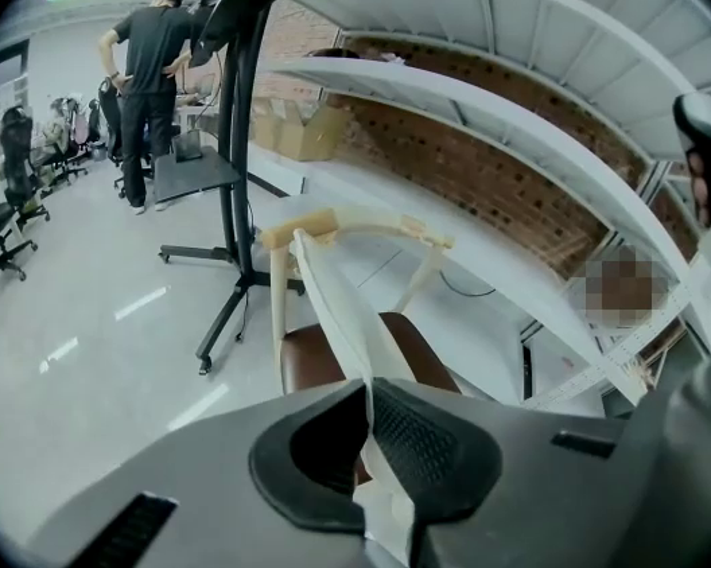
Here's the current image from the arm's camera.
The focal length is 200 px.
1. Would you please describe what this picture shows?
A gripper holds a piece of pale, thin material in front of a wooden chair with a brown seat, with white shelves against brick on the right and a person in dark clothes standing near office chairs in the background.
2. Please report the distance between the lens and the spot at (x=274, y=360). Round it.
roughly 77 centimetres
3. Which of the brick wall at (x=467, y=159) and the seat at (x=300, y=360) is at the front, depth-wise?
the seat
4. From where this photo was taken, how far away is the spot at (x=438, y=147)? Round it.
roughly 96 centimetres
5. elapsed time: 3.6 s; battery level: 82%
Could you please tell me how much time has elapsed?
The elapsed time is 3.6 s.
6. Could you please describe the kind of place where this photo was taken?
It is an indoor office-like or workshop space with a shiny pale floor and exposed brick.
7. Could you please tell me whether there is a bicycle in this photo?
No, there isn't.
8. Work out how far the wheeled stand at (x=240, y=150) is from the camera's viewpoint. Round it.
roughly 51 centimetres
